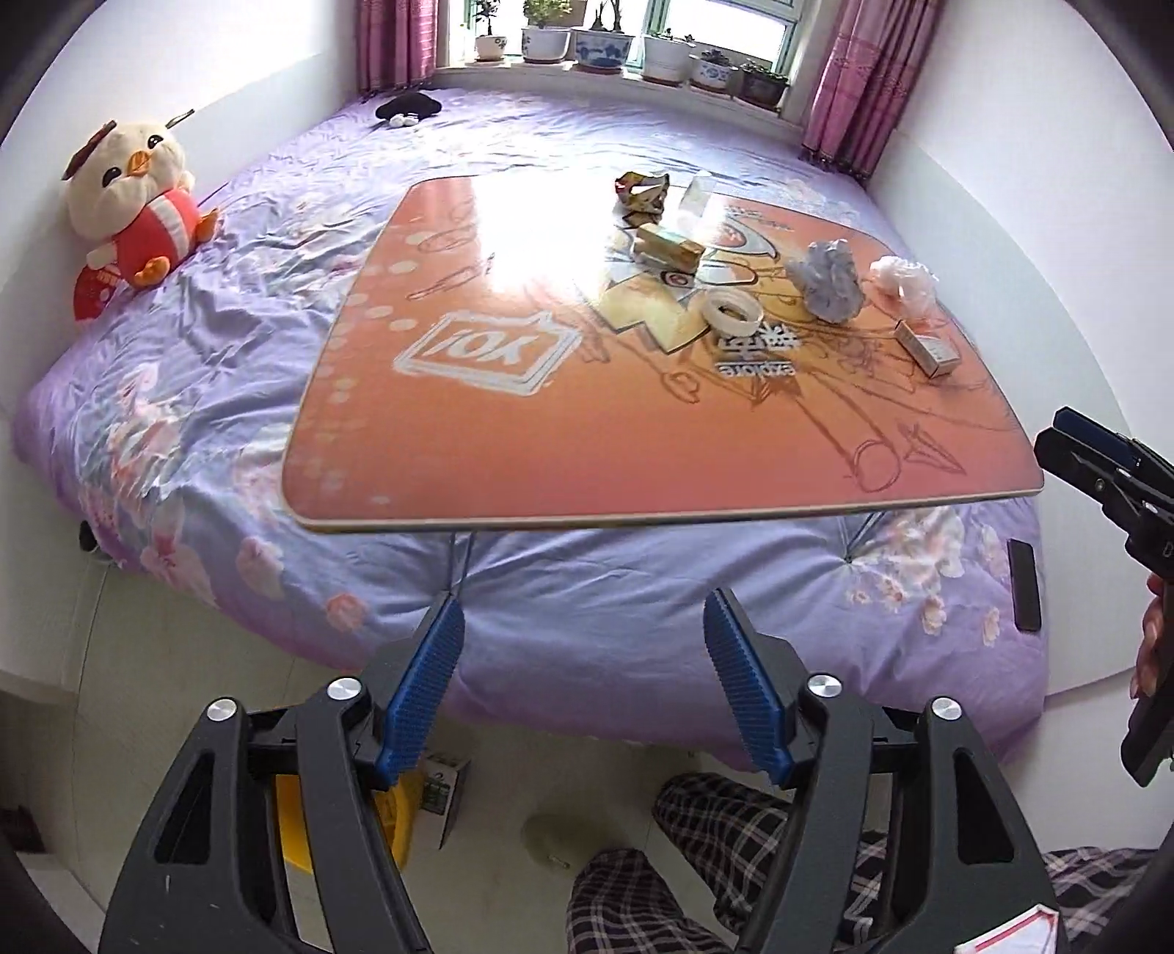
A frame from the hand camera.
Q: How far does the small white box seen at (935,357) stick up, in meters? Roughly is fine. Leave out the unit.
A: 0.02
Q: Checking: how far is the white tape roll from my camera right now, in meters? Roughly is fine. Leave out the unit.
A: 0.27
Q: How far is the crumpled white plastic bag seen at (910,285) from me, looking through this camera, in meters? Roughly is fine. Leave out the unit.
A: 0.30
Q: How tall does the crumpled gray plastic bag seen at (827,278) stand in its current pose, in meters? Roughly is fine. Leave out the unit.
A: 0.05
